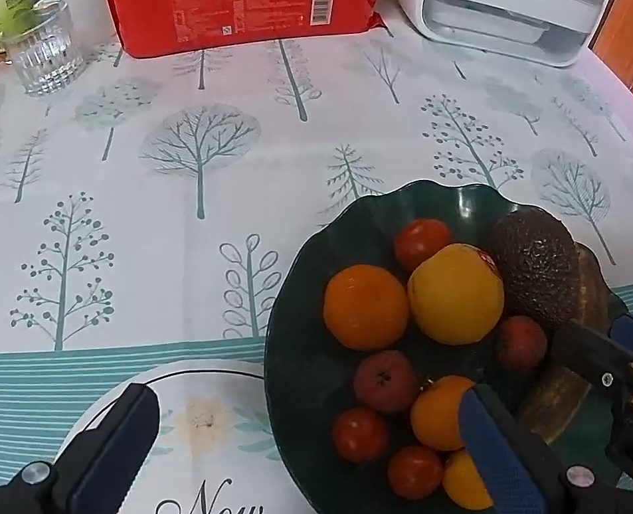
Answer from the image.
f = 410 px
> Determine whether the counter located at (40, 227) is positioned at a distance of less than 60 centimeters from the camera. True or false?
true
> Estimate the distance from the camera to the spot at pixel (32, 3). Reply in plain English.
About 36.7 centimeters.
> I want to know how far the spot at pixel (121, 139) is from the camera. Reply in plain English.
I'd estimate 31.0 centimeters.
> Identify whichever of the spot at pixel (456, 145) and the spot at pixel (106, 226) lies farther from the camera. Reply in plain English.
Looks like the spot at pixel (456, 145).
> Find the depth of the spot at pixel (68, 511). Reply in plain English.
About 5.7 centimeters from the camera.
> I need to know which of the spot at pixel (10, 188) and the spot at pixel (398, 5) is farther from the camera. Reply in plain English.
That would be the spot at pixel (398, 5).
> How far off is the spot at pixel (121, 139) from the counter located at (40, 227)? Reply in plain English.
roughly 10.2 centimeters
